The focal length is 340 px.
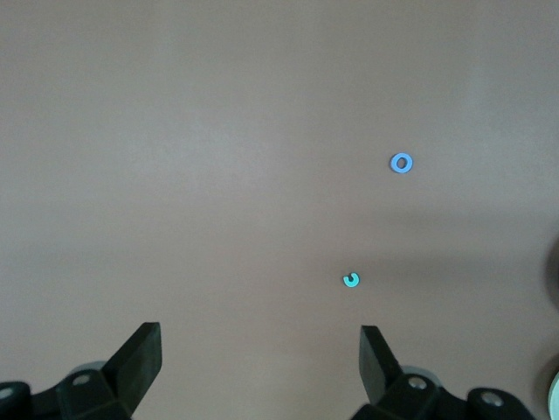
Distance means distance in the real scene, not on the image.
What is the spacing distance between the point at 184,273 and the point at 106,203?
0.623ft

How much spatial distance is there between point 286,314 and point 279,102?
1.208 ft

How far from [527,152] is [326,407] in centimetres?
55.9

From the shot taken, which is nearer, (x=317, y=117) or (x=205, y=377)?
(x=317, y=117)

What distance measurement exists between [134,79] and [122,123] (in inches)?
3.12

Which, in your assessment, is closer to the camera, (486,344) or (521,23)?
(521,23)

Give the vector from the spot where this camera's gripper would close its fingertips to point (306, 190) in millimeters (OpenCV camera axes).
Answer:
(51, -102, 416)

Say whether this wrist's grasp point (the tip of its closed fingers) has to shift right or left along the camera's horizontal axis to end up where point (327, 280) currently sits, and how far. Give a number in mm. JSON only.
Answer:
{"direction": "right", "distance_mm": 90}

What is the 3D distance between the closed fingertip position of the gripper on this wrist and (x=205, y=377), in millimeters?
543

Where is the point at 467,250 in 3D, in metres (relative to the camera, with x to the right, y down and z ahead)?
(0.314, 0.062, 0.569)

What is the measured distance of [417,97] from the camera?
21.68 inches

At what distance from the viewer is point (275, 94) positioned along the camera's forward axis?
0.568m

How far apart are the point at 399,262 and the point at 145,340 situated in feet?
1.694

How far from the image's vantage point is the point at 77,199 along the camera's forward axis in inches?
24.22

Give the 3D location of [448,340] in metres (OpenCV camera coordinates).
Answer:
(0.290, 0.222, 0.587)

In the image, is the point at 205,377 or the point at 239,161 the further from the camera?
the point at 205,377

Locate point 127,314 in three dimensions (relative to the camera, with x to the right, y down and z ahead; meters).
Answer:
(-0.289, 0.188, 0.630)

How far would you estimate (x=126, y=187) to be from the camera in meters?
0.605

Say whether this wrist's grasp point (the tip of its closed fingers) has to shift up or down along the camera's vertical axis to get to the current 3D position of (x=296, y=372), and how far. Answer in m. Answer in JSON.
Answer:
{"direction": "down", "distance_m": 0.227}

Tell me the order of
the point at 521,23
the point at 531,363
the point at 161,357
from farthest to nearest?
the point at 531,363 → the point at 521,23 → the point at 161,357

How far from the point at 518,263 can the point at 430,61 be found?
366 millimetres

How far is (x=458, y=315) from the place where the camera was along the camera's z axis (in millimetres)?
581

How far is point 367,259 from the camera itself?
584 mm

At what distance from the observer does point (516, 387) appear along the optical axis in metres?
0.586

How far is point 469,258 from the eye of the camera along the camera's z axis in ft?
1.871

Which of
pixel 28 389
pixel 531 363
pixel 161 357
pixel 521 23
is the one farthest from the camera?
pixel 531 363

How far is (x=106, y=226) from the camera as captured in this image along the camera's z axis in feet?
2.020
